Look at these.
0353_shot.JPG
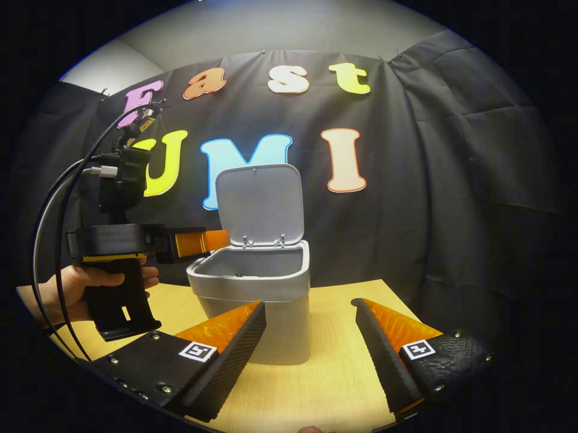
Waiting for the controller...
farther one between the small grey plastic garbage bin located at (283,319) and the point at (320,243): point at (320,243)
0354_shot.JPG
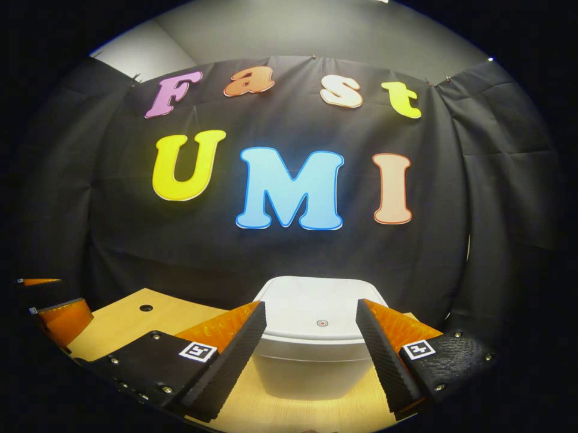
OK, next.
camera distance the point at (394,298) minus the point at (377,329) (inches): 20.4
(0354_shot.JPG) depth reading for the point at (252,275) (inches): 24.3
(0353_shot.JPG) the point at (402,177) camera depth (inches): 26.7
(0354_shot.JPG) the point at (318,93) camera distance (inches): 25.4
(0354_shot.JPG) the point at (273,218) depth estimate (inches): 24.4
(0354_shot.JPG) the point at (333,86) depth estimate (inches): 25.1
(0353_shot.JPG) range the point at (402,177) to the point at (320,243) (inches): 18.4
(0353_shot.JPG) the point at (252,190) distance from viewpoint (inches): 16.8
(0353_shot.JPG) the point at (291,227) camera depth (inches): 17.6
